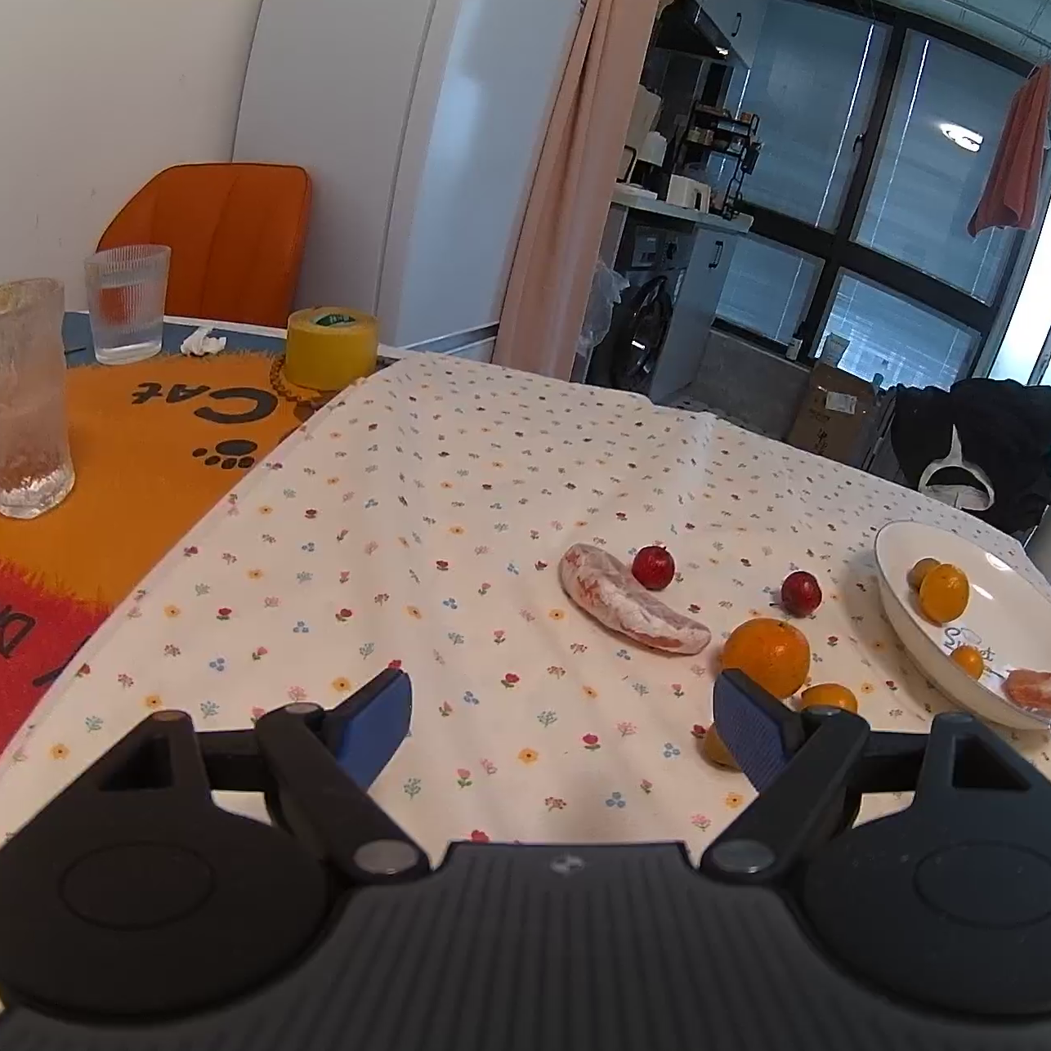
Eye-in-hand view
Input: Which side edge of the image does the peeled pink segment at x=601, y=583 fail to be nearer to than the yellow tape roll, left or right?
Options: right | left
Output: left
Input: Loading items starting from the right side of the image, is the orange at x=768, y=650 loaded before or after the peeled pink segment?
Options: before | after
Output: before
Input: If you pan a magnifier upward starting at the photo's bottom edge, which of the yellow tape roll or the peeled pink segment does it pass over first?
Options: the peeled pink segment | the yellow tape roll
Output: the peeled pink segment
Input: If y counts upward from the bottom of the image, does min(y of the yellow tape roll, y of the peeled pink segment) equal the y of the yellow tape roll?
Options: no | yes
Output: no
Input: If the yellow tape roll and the orange at x=768, y=650 were packed in a box in reverse order from how the photo shows them, which side would the orange at x=768, y=650 be on, left or right?
Options: right | left
Output: left
Input: Does the peeled pink segment fail to be farther from the lens than the yellow tape roll?
Options: yes | no
Output: yes
